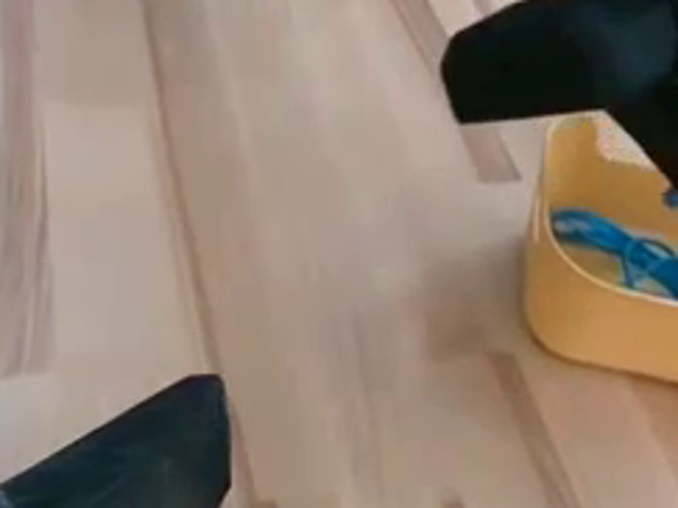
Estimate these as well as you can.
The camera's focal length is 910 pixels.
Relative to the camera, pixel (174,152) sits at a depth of 0.419 m.
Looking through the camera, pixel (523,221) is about 0.423 m away.
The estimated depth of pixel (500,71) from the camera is 0.256 m.
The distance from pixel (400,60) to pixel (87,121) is 0.168 m.
